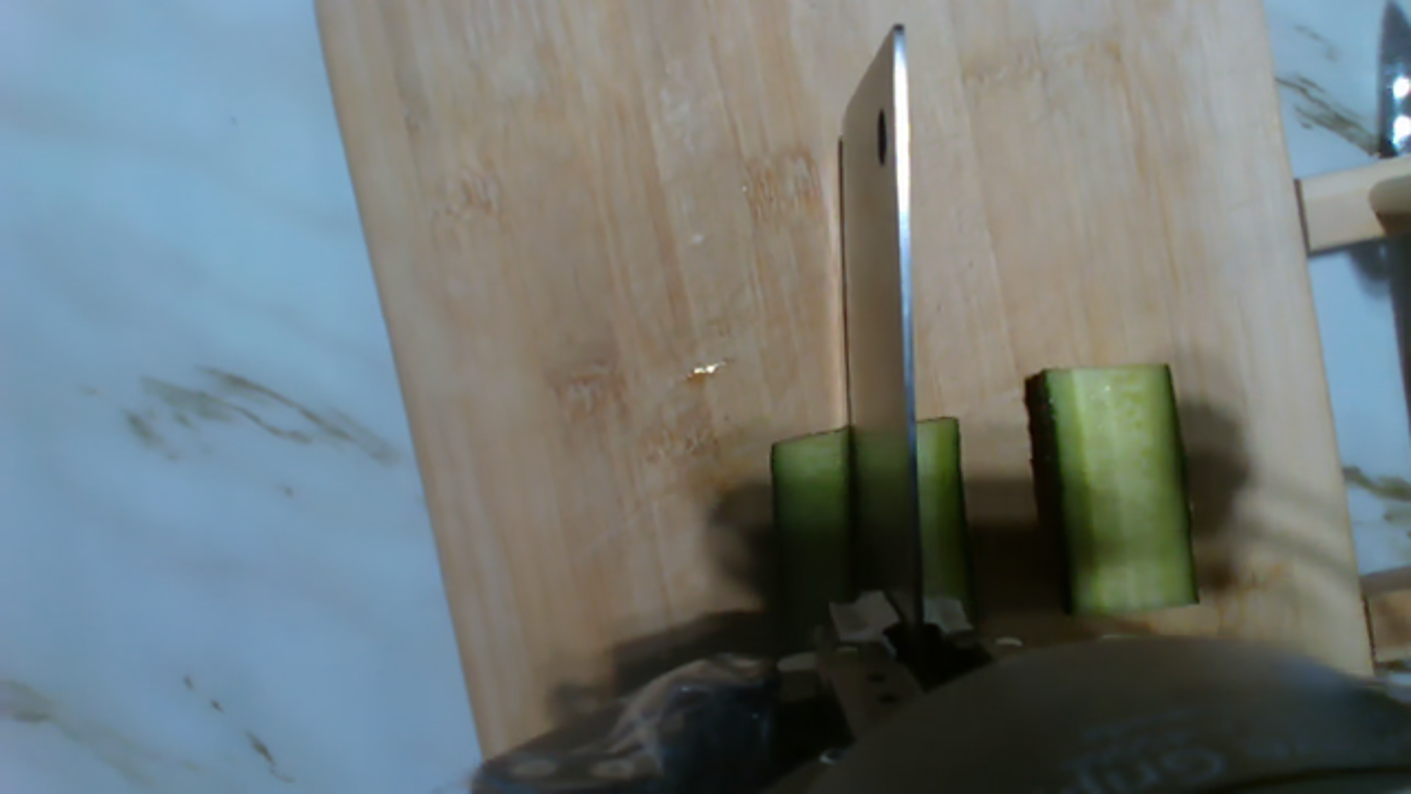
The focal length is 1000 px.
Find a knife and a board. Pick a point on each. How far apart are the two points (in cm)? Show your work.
Knife: pixel (880, 331), depth ≈ 18.1 cm
Board: pixel (596, 331), depth ≈ 25.8 cm
Difference in the image plane ≈ 6.2 cm
Depth difference = 25.8 − 18.1 = 7.7 cm
Total distance = √(difference in the image plane² + depth difference²) = √(6.2² + 7.7²) = 9.9 cm
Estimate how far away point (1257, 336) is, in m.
0.257
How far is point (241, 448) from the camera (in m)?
0.278
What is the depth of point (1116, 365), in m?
0.258
